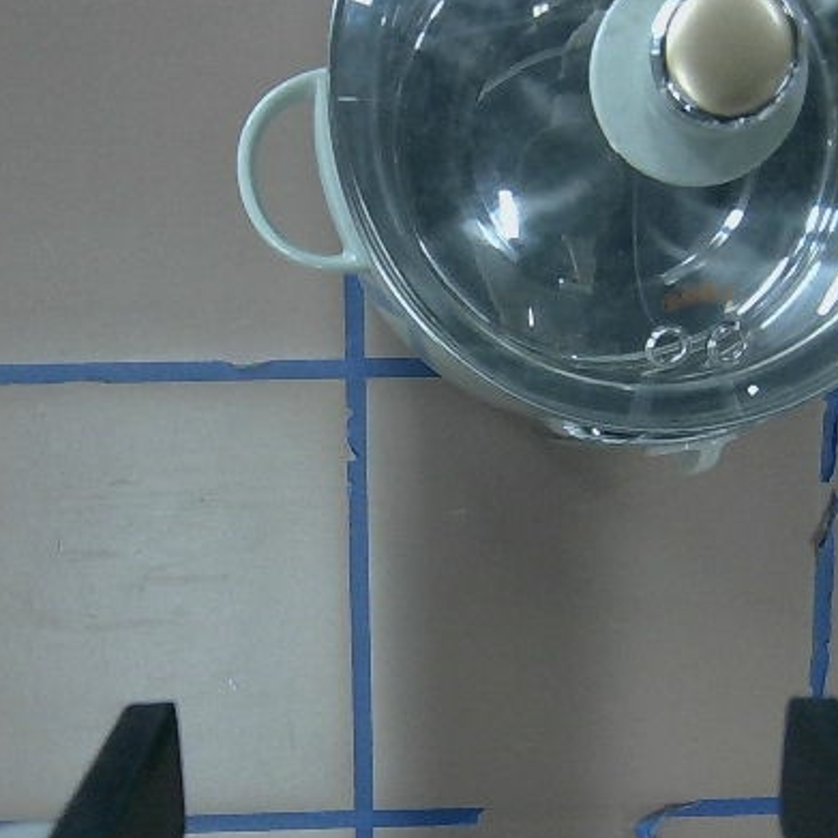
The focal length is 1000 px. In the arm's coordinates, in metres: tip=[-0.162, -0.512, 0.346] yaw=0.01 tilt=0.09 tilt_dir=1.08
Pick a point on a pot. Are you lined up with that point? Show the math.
Pot: at (650, 208)
Where the gripper would land: (416, 480)
Error right in the picture ≈ 0.098 m
Error up in the picture ≈ 0.120 m
Picture right, in the arm's axes = (cos(yaw), sin(yaw)) = (cos(0.01), sin(0.01)) = (1.000, 0.010)
Picture up, in the arm's axes = (-sin(yaw), cos(yaw)) = (-0.010, 1.000)
Move = error right · picture right + error up · picture up = 0.098 · (1.000, 0.010) + 0.120 · (-0.010, 1.000) = (0.097, 0.121) m
Goal = tip + move = (-0.162, -0.512) + (0.097, 0.121) = (-0.065, -0.391) m
Distance to move = √(0.097² + 0.121²) = 0.155 m
Lined up (within 0.02 m)? 0.155 ≥ 0.02, so no
